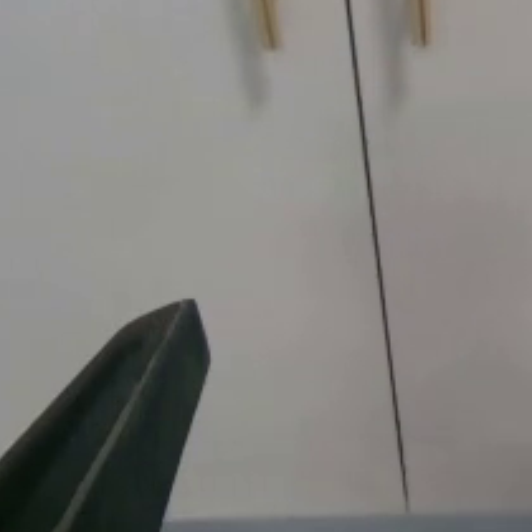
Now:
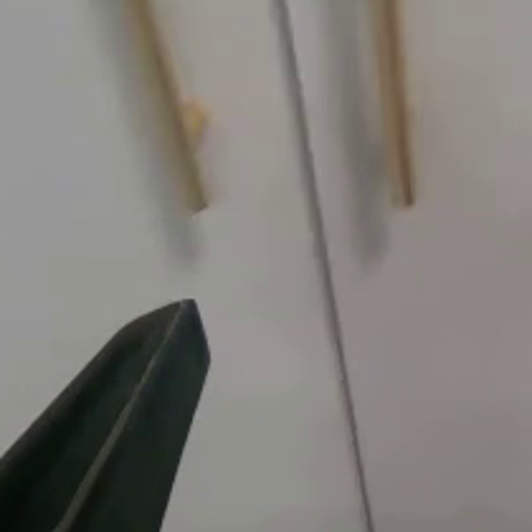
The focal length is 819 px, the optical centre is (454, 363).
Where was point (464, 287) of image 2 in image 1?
[460, 123]
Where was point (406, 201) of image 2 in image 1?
[423, 41]
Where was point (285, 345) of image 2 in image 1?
[330, 171]
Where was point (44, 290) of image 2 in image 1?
[162, 120]
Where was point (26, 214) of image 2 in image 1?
[156, 58]
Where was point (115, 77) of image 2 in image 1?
out of view
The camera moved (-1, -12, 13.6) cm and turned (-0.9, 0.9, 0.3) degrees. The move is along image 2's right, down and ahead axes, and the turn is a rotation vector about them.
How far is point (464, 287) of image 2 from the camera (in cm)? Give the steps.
In image 1: (460, 123)
Lens distortion: small
Without the rotation = (460, 123) rotated by (0.9, -0.9, -0.3) degrees = (446, 109)
Shift in y = 109 - 287 = -178 px
Pixels from centre = 109 - 363 = -254 px
Depth = (focal length · move down - pixels from centre · move ahead) / shift = (819 · (-12) - (-254) · 13.6) / (-178) = (-9828 - (-3454.4)) / (-178) = -6373.6 / (-178) = 35.8 cm
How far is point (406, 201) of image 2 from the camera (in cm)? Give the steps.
In image 1: (423, 41)
Lens distortion: small
Without the rotation = (423, 41) rotated by (0.9, -0.9, -0.3) degrees = (408, 26)
Shift in y = 26 - 201 = -175 px
Pixels from centre = 26 - 363 = -337 px
Depth = (focal length · move down - pixels from centre · move ahead) / shift = (819 · (-12) - (-337) · 13.6) / (-175) = (-9828 - (-4583.2)) / (-175) = -5244.8 / (-175) = 30.0 cm
